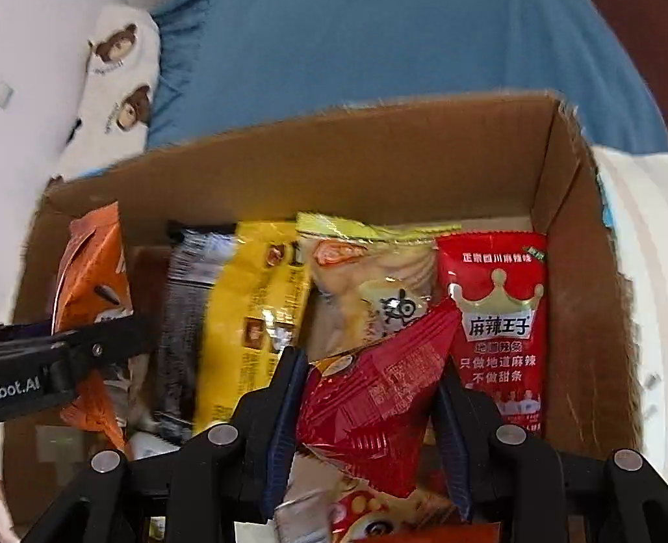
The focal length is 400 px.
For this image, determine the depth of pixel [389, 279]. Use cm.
20.5 cm from the camera.
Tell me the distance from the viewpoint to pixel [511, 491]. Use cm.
Maybe 6.1 cm.
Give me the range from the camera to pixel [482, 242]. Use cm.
Roughly 20.5 cm from the viewpoint.
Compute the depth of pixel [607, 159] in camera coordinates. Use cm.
That's 25.9 cm.
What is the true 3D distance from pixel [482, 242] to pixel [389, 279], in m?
Just about 0.054 m.
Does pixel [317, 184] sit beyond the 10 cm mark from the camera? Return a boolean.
True
